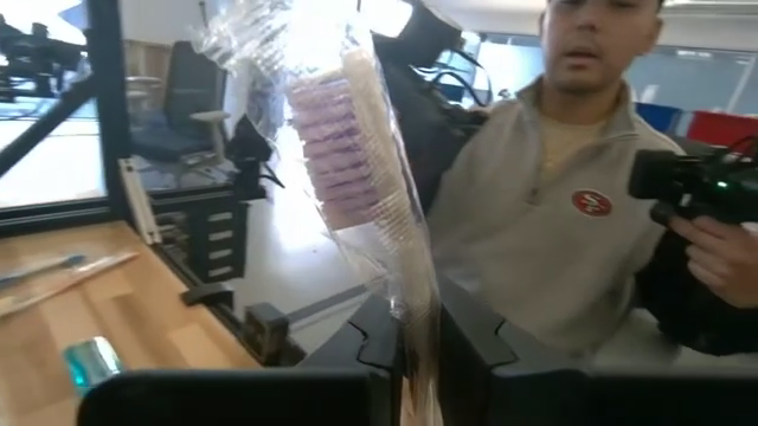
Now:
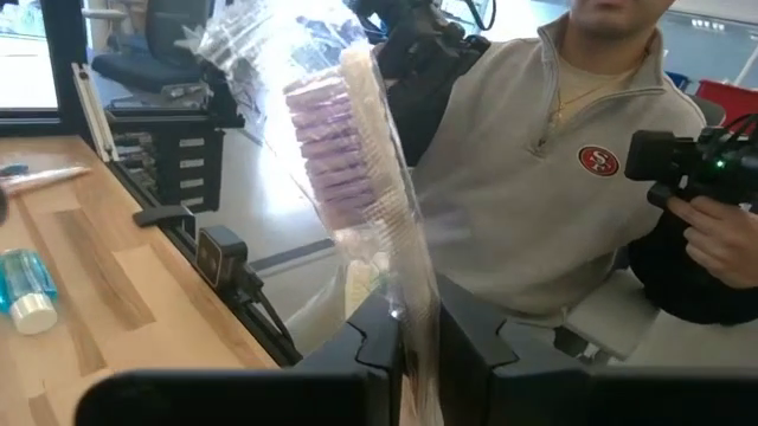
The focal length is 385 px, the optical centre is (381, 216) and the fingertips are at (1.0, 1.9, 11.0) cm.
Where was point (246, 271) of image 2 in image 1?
[290, 343]
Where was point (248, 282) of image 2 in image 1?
[291, 352]
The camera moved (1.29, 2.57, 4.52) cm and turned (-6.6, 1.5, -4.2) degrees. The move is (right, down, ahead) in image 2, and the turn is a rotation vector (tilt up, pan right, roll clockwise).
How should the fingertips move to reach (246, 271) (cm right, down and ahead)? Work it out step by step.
In image 1: (290, 343)
Lens distortion: small
Without the rotation = (290, 343) rotated by (6.6, -1.5, 4.2) degrees = (275, 289)
Disparity in x = 275 - 246 = 29 px
Pixels from centre = 275 - 381 = -106 px
Depth = (focal length * move right - pixels from centre * move ahead) / disparity = (385 * 1.29 - (-106) * 4.52) / 29 = (496.65 - (-479.12)) / 29 = 975.77 / 29 = 33.6 cm
Right of the camera = (x - centre x) * depth / focal length = (246 - 381) * 33.6 / 385 = -11.8 cm
Down from the camera = (y - centre y) * depth / focal length = (271 - 216) * 33.6 / 385 = 4.8 cm
From the fingertips = (right, down, depth) - fingertips = (-11.8, 4.8, 33.6) - (1.0, 1.9, 11.0) = (-12.8, 2.9, 22.6) cm
Would closing now pinch that exact spot? no
